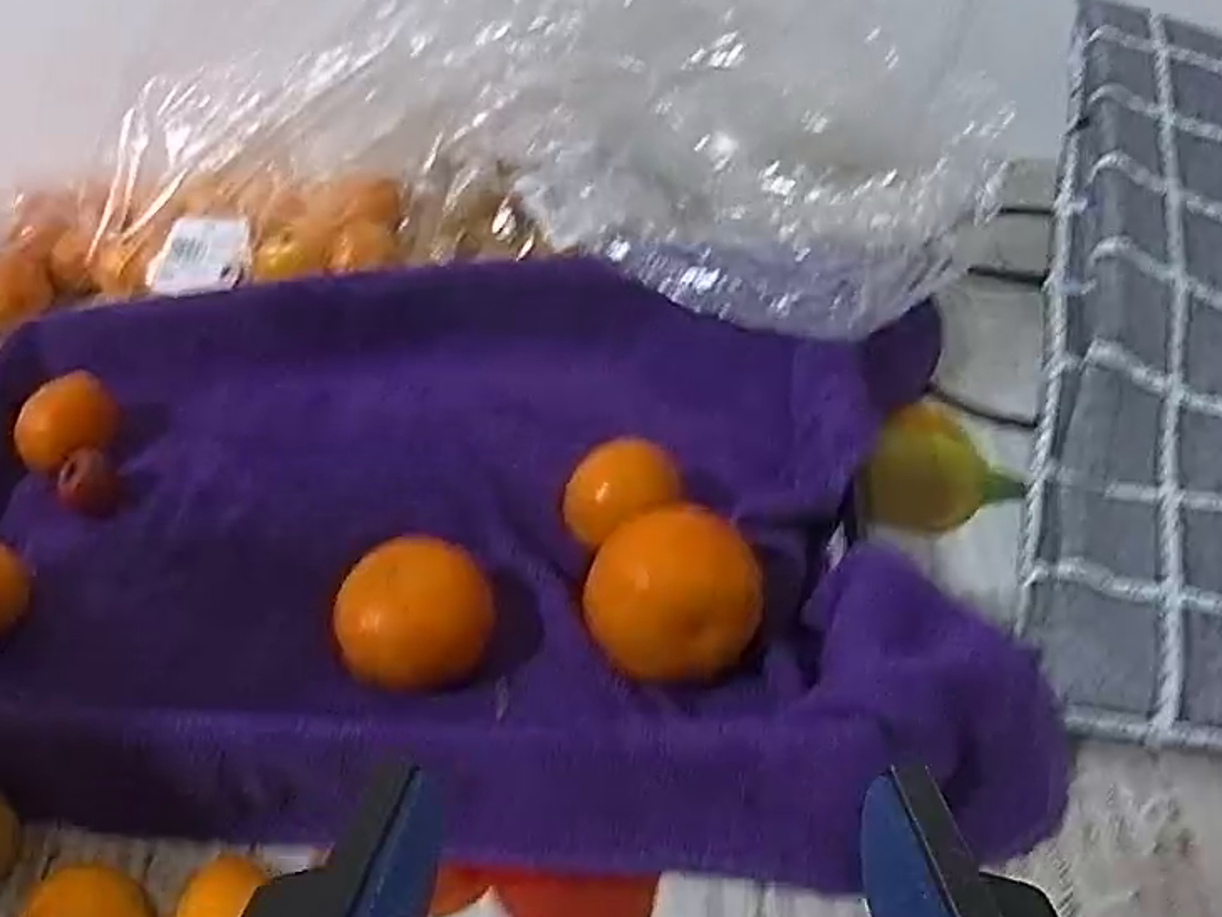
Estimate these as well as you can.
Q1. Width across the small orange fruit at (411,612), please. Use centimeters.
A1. About 4.1 cm.

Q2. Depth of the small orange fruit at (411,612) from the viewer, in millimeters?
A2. About 249 mm.

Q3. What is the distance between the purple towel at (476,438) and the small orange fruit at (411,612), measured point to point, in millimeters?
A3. About 102 mm.

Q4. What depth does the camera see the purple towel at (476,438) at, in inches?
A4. About 13.3 in.

